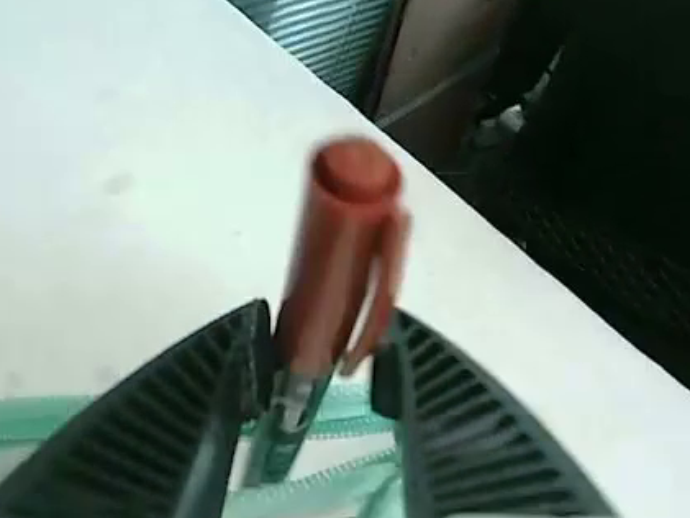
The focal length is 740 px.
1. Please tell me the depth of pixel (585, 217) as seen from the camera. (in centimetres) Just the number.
76.2
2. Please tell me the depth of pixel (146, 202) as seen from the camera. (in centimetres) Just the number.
46.6
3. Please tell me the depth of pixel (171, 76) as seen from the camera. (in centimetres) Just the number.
54.4
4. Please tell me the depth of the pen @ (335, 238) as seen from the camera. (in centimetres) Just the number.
11.0
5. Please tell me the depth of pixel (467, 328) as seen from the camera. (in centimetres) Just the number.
48.9
